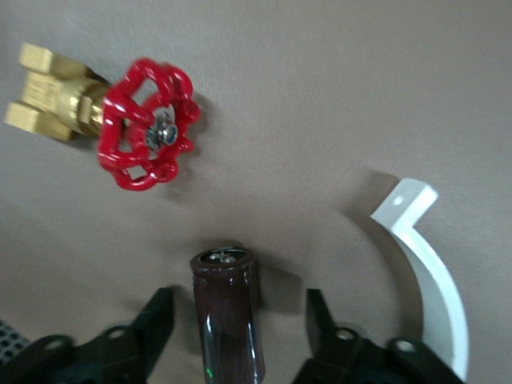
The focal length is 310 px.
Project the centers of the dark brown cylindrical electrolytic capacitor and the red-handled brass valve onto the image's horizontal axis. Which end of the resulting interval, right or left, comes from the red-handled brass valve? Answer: left
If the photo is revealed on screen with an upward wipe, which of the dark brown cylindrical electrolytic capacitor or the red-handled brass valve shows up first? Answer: the dark brown cylindrical electrolytic capacitor
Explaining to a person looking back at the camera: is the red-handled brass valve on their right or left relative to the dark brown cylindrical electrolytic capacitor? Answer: right
